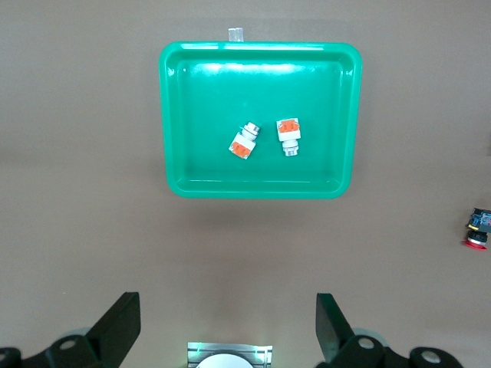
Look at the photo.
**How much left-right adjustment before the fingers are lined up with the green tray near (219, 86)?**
4.1 cm to the left

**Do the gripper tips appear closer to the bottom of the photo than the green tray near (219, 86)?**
yes

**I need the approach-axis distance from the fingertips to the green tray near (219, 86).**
37.3 cm

